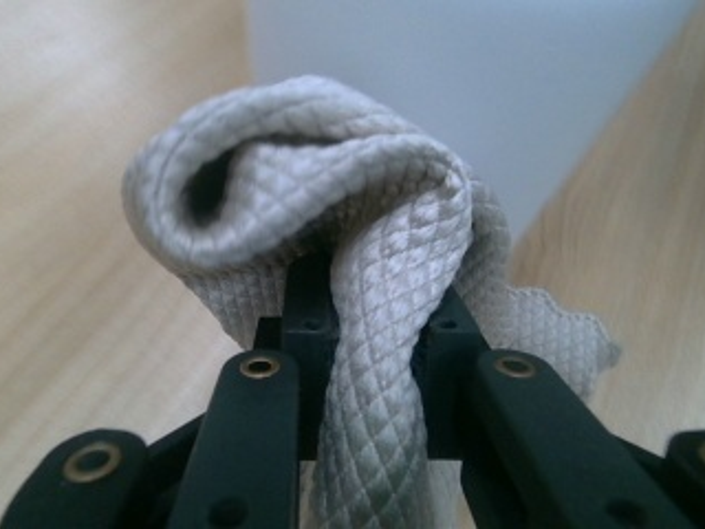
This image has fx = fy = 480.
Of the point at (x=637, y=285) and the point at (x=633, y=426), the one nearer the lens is the point at (x=633, y=426).
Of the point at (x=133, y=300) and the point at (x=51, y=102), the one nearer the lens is the point at (x=133, y=300).
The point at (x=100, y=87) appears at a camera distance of 20.0 cm.
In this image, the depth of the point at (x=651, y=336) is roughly 17.4 cm.
